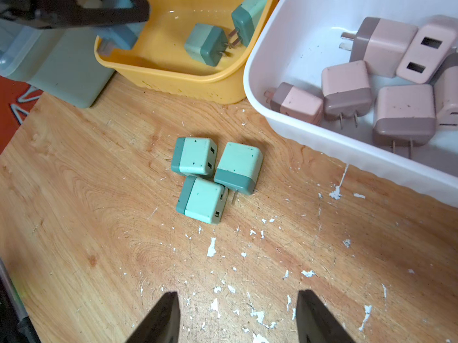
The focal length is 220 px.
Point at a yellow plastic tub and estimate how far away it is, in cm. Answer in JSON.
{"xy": [182, 3], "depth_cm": 34.6}
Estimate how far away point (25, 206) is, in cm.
37.0
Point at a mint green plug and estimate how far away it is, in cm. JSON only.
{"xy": [201, 201], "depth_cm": 23.2}
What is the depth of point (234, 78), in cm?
22.6
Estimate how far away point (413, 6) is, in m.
0.201
